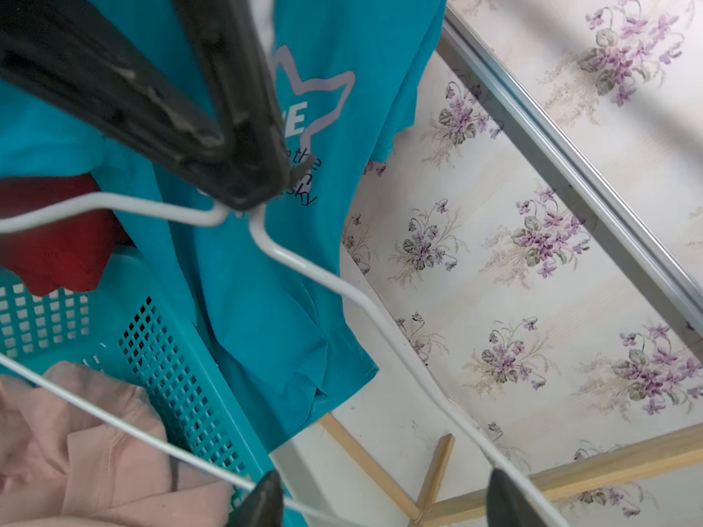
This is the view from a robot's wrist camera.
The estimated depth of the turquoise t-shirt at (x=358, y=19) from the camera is 31cm.
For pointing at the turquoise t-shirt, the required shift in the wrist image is up.
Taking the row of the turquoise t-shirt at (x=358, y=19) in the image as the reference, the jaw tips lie below it.
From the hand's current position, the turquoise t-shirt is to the left.
